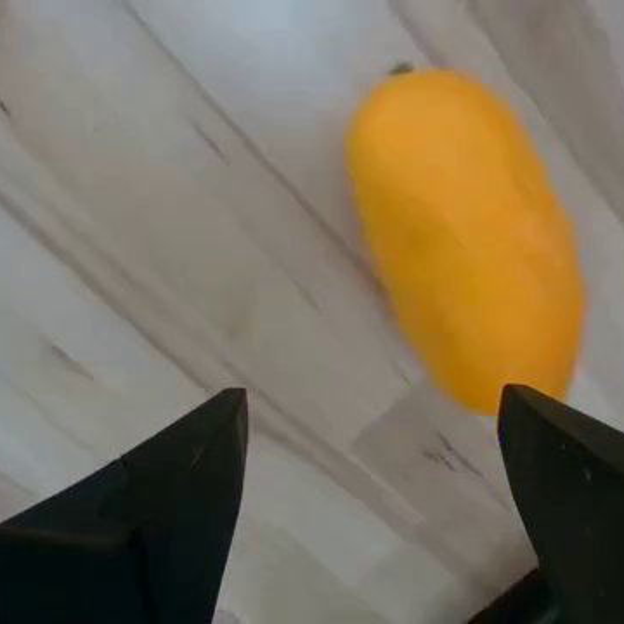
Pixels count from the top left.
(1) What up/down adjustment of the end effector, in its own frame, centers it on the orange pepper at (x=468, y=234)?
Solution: 2.2 centimetres up
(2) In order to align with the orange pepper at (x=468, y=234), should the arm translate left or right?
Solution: right
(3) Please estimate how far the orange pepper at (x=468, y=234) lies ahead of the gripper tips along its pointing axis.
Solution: ~6.0 centimetres
